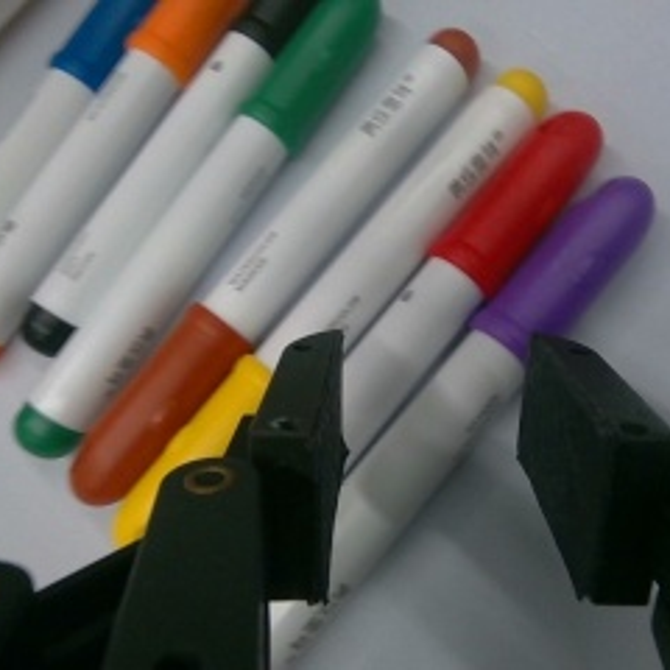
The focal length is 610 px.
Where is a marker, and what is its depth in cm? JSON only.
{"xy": [174, 37], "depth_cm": 15.5}
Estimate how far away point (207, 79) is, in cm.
14.9
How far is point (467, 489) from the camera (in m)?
0.13
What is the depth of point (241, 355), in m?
0.13
